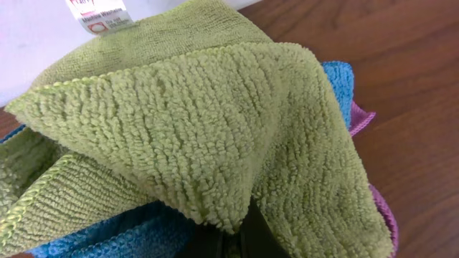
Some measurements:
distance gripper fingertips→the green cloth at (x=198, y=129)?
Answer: Approx. 3.9 cm.
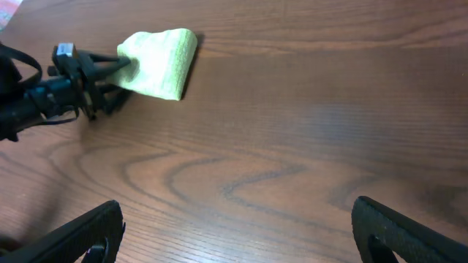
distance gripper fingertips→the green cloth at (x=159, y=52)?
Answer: Approx. 37.7 cm.
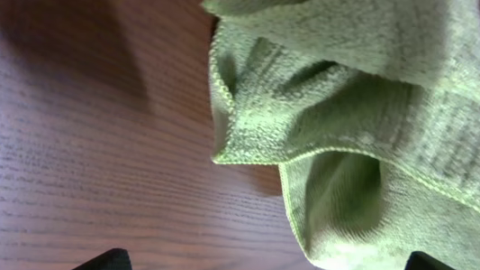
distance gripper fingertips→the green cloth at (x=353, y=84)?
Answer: Approx. 8.9 cm.
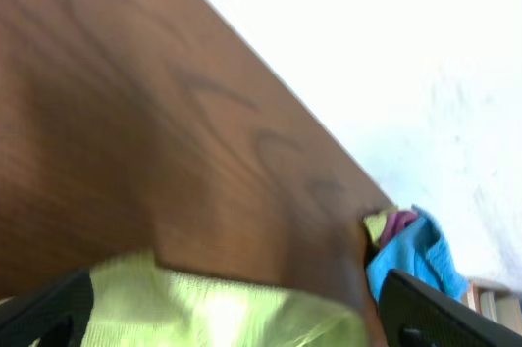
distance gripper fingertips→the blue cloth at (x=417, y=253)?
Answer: Approx. 42.0 cm.
